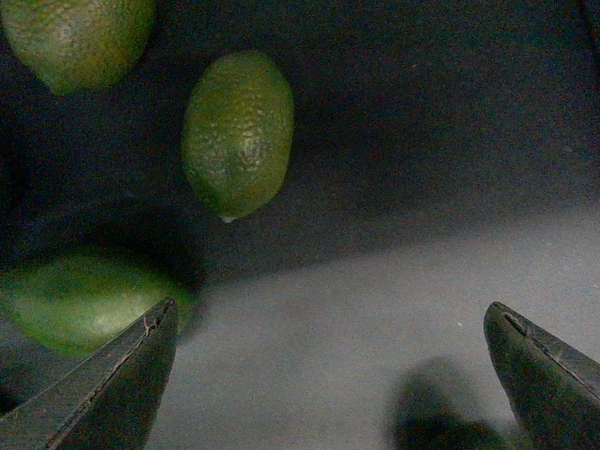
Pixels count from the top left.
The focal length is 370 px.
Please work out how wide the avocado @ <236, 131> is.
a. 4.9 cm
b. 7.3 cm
a
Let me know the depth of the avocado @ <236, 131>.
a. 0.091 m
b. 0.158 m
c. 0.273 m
b
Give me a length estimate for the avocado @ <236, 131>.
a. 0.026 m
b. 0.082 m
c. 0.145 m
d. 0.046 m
b
